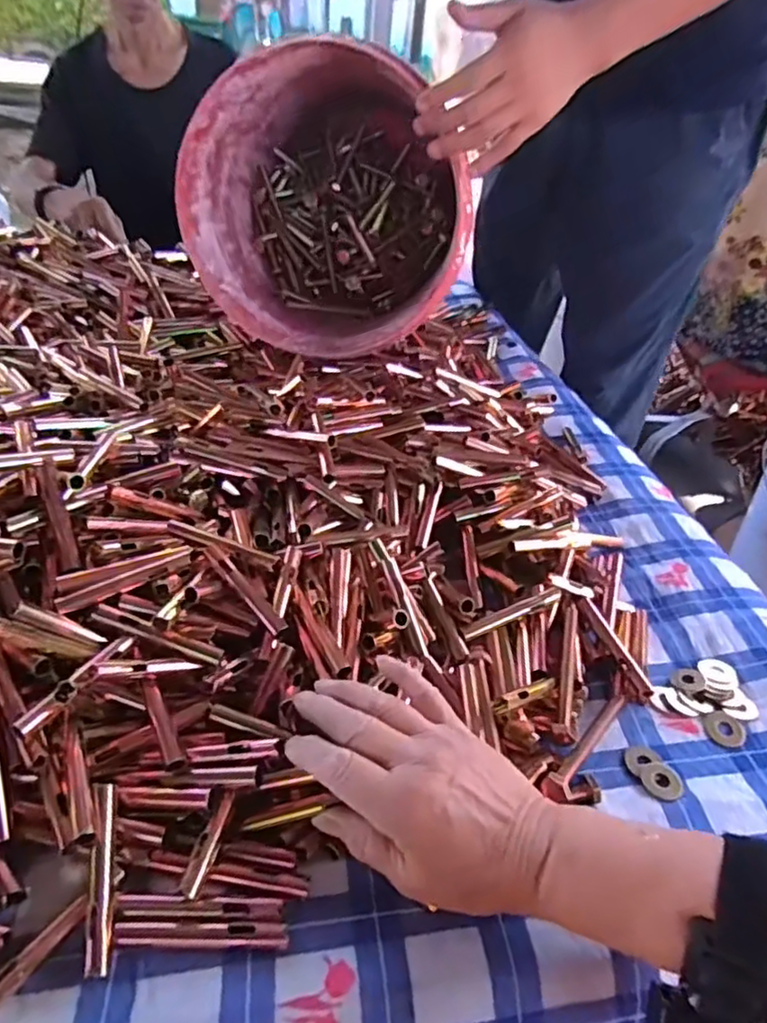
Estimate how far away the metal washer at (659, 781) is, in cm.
40.9
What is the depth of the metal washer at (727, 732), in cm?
44.6
